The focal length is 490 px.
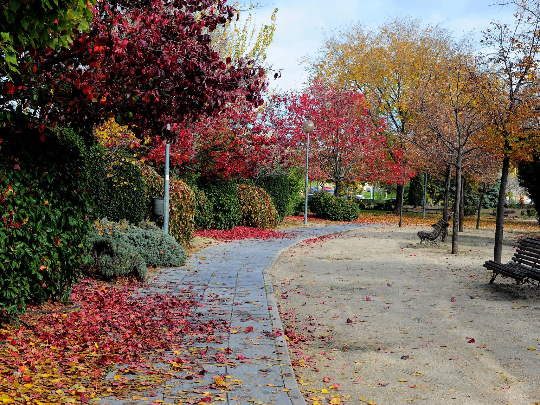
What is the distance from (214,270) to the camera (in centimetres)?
1015

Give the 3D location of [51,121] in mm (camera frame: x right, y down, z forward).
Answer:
(-2564, -946, 5675)

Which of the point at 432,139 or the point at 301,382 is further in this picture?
the point at 432,139

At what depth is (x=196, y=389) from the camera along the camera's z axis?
13.1 ft

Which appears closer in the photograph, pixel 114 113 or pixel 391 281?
pixel 114 113

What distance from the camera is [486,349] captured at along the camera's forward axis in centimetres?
567

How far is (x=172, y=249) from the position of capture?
10.6m

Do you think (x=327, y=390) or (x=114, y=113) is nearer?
(x=327, y=390)

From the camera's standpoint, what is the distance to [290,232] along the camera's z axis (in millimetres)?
20735

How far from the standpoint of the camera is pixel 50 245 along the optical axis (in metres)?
5.54

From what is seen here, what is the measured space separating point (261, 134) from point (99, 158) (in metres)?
8.09

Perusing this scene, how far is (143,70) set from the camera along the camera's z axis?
548 cm

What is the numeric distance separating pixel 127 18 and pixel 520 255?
328 inches

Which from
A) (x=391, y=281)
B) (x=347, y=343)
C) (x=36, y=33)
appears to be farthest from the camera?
(x=391, y=281)

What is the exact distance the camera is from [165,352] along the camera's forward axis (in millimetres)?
4960

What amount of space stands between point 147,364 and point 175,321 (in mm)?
1555

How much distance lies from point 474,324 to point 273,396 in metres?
3.97

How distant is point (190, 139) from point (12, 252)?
11.6 meters

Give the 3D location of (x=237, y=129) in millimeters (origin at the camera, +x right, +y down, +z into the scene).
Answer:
(-1145, -2585, 17297)

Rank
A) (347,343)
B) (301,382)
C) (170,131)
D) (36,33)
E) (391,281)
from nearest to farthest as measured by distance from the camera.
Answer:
1. (36,33)
2. (301,382)
3. (347,343)
4. (170,131)
5. (391,281)

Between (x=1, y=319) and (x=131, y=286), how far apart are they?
3104mm

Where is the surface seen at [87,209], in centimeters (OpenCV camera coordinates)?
(-242, 10, 640)

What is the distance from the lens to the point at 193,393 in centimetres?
392
